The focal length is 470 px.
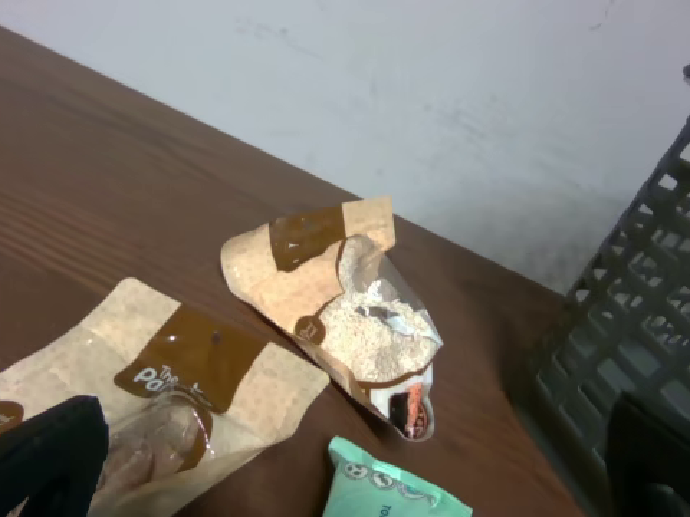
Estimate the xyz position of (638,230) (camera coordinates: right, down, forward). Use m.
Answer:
(0.196, -0.019, 0.317)

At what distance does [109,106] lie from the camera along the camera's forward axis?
51.3 centimetres

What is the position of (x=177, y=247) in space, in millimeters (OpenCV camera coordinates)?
(-137, -9, 376)

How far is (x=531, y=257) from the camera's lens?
0.642 m

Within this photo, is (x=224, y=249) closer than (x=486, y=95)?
Yes

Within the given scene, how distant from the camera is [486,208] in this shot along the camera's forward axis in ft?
2.012

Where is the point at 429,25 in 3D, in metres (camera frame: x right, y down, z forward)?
(0.092, -0.258, 0.518)

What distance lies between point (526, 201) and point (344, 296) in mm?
362

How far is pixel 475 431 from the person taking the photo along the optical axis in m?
0.363

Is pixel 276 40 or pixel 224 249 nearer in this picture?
pixel 224 249

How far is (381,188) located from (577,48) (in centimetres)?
26.7

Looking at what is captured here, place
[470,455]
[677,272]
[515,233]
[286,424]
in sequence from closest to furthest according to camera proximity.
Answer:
1. [286,424]
2. [677,272]
3. [470,455]
4. [515,233]

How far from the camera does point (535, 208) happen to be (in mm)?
607

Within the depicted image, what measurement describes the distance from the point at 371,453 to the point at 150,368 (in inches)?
5.85

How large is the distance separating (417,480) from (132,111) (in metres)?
0.496

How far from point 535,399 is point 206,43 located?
0.517m

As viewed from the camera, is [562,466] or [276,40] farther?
[276,40]

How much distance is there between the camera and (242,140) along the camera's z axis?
0.600 meters

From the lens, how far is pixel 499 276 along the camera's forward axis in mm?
620

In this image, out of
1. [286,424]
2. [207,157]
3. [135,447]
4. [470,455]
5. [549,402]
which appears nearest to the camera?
[135,447]

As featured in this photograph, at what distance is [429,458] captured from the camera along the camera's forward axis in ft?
1.051

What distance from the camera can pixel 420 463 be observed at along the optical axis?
0.314 metres

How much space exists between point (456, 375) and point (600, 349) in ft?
0.384
